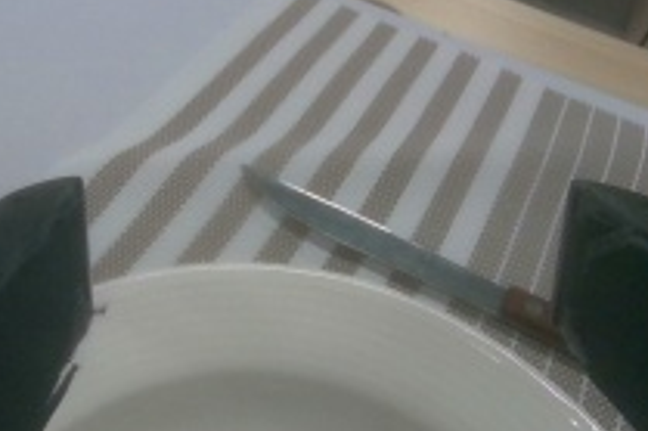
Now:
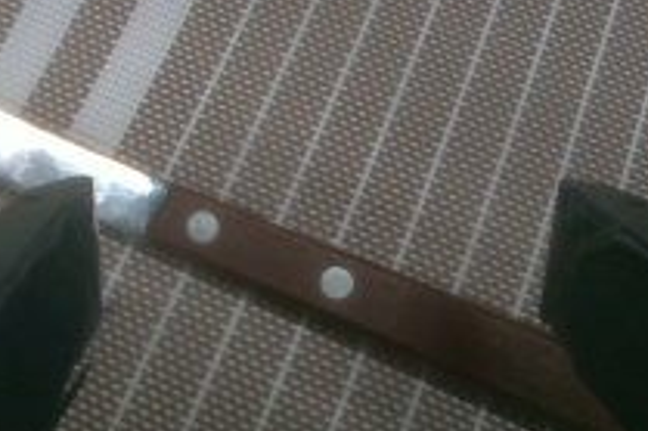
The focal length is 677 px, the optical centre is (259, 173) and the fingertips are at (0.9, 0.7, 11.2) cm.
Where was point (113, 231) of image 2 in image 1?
[476, 305]
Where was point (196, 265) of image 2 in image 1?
[529, 330]
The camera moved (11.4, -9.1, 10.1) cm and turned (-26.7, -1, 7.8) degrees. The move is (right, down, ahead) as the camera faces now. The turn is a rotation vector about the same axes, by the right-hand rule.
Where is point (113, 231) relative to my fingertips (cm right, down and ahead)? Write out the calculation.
In image 1: (476, 305)
Lens distortion: small
With the camera's turn undone = (476, 305) rotated by (26.7, 1, -7.8) degrees = (490, -50)
Shift in x = 490 - 113 = 377 px
Pixels from centre = 490 - 259 = 231 px
Depth = (focal length × move right - pixels from centre × move ahead) / shift = (677 × 11.4 - 231 × 10.1) / 377 = (7717.8 - 2333.1) / 377 = 5384.7 / 377 = 14.3 cm
Right of the camera = (x - centre x) × depth / focal length = (113 - 259) × 14.3 / 677 = -3.1 cm
Down from the camera = (y - centre y) × depth / focal length = (231 - 173) × 14.3 / 677 = 1.2 cm
From the fingertips = (right, down, depth) - fingertips = (-3.1, 1.2, 14.3) - (0.9, 0.7, 11.2) = (-4.0, 0.5, 3.1) cm
Between the fingers? no
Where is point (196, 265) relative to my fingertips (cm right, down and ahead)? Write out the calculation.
In image 1: (529, 330)
Lens distortion: small
With the camera's turn undone = (529, 330) rotated by (26.7, 1, -7.8) degrees = (544, -31)
Shift in x = 544 - 196 = 348 px
Pixels from centre = 544 - 259 = 285 px
Depth = (focal length × move right - pixels from centre × move ahead) / shift = (677 × 11.4 - 285 × 10.1) / 348 = (7717.8 - 2878.5) / 348 = 4839.3 / 348 = 13.9 cm
Right of the camera = (x - centre x) × depth / focal length = (196 - 259) × 13.9 / 677 = -1.3 cm
Down from the camera = (y - centre y) × depth / focal length = (265 - 173) × 13.9 / 677 = 1.9 cm
From the fingertips = (right, down, depth) - fingertips = (-1.3, 1.9, 13.9) - (0.9, 0.7, 11.2) = (-2.2, 1.2, 2.7) cm
Between the fingers? no
